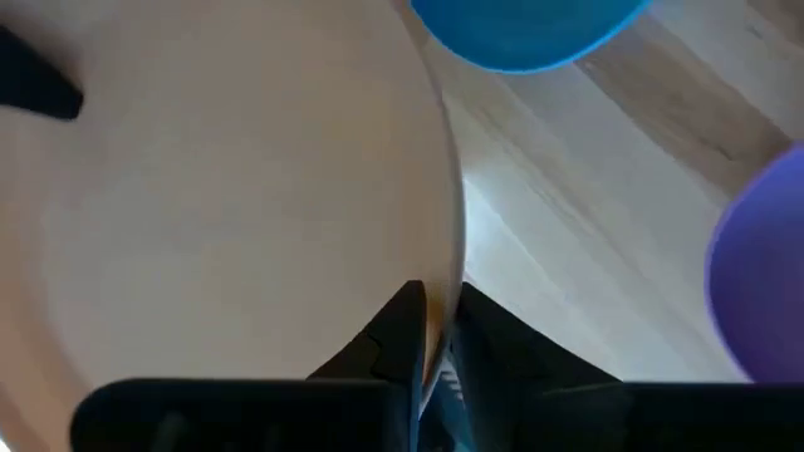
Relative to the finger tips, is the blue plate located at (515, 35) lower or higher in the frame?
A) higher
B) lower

A)

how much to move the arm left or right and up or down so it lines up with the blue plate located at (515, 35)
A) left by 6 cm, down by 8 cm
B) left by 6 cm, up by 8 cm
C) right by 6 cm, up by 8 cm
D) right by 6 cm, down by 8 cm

C)

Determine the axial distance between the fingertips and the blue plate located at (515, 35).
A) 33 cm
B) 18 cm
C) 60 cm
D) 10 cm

B)

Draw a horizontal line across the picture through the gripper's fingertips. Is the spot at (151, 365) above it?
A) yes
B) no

B)

